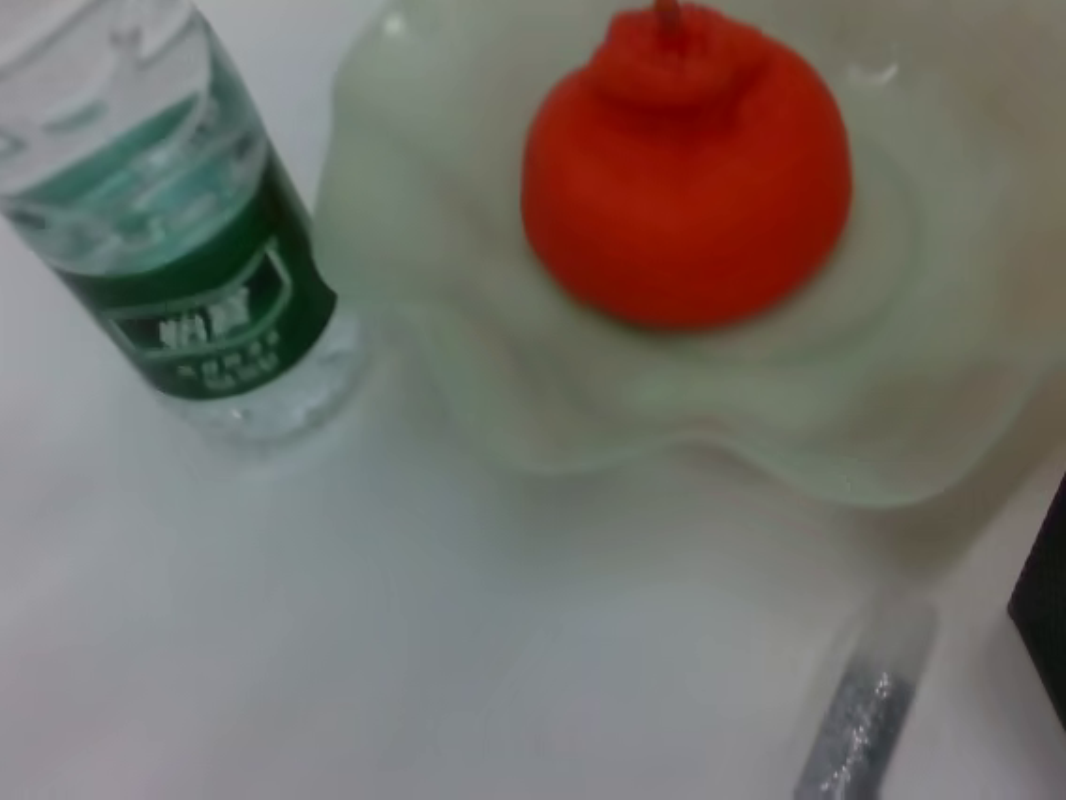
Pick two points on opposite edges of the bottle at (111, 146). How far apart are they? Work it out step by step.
Physical size ≈ 5.9 cm
Opposite edges: (7, 221), (231, 62)
Size in the image = √((231 - 7)² + (221 - 62)²) = 275 px
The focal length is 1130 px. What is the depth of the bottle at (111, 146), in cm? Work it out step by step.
Distance from the camera = focal length × physical size / size in the image = 1130 × 5.9 / 275 = 24.2 cm
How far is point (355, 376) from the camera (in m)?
0.320
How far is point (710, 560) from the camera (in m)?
0.267
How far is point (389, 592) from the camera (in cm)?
28.2
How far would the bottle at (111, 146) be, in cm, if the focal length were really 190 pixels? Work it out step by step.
Distance from the camera = focal length × physical size / size in the image = 190 × 5.9 / 275 = 4.1 cm
